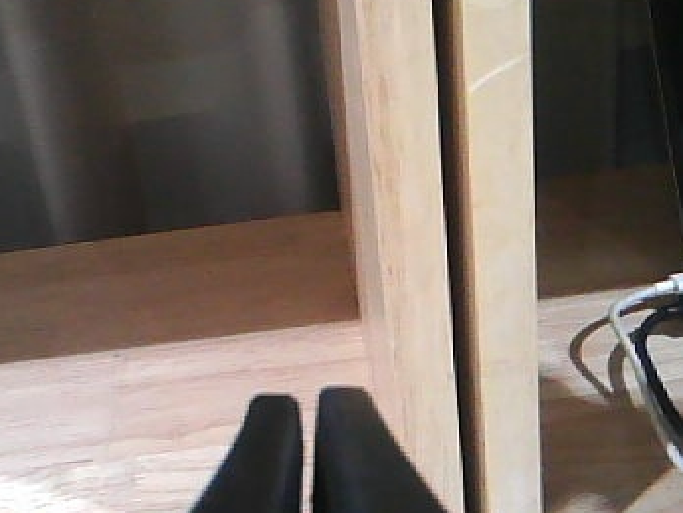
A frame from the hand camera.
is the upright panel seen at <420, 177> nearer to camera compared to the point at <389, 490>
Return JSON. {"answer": false}
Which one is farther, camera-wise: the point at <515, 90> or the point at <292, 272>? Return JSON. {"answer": "point at <292, 272>"}
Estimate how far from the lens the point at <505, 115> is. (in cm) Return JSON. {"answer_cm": 24}
